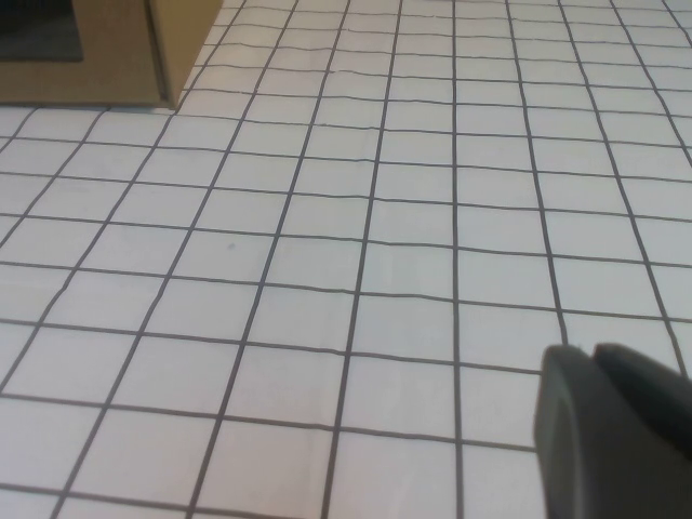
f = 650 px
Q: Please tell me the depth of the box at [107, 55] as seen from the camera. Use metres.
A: 0.420 m
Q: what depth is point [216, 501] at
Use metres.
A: 0.237 m
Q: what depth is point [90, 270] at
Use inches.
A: 12.9 in
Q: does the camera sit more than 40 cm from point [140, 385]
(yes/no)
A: no
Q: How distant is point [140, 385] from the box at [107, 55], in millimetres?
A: 243 mm
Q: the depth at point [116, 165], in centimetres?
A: 39.8 cm
